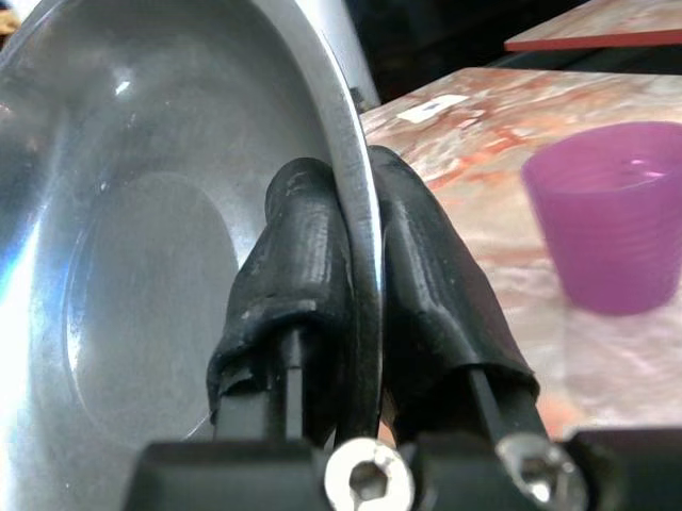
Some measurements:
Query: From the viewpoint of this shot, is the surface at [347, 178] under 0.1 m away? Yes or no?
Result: Yes.
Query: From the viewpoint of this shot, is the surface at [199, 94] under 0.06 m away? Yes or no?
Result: No.
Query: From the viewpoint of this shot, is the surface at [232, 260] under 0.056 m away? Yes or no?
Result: No.
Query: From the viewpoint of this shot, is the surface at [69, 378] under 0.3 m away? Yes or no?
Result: Yes.
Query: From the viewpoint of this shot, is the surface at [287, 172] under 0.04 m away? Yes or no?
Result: No.
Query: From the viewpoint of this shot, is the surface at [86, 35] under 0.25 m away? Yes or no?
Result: Yes.
